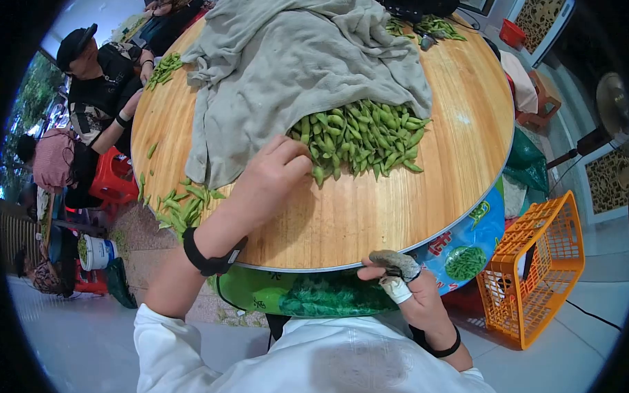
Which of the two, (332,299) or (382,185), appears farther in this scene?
(332,299)

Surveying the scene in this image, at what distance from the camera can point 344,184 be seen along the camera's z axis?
323 millimetres

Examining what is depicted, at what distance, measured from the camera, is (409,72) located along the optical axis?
12.88 inches

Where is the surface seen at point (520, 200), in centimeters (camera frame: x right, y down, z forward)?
(82.2, 0.4, 54.3)

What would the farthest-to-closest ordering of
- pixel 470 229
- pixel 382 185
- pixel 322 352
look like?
1. pixel 470 229
2. pixel 382 185
3. pixel 322 352

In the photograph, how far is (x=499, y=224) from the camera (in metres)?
0.353

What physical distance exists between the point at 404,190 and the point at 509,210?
64.9cm

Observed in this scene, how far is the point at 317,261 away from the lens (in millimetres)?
301

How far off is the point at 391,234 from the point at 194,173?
1.183ft

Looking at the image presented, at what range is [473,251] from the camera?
350mm

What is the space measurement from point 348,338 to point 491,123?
0.488 metres

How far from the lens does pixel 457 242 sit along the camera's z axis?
380mm

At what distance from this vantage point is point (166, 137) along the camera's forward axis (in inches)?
15.75

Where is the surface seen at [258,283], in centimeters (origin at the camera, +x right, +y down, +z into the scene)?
(-11.3, 17.2, 38.7)

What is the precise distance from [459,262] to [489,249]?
80mm

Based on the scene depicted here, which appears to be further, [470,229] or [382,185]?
[470,229]

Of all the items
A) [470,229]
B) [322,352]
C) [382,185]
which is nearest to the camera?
[322,352]

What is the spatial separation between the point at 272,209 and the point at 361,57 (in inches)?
11.43

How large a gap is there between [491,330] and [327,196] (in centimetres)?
70.6

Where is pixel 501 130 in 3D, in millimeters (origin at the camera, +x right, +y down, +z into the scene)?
(397, -148, 302)

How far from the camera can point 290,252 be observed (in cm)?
31.0

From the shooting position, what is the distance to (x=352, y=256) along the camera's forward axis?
0.298m
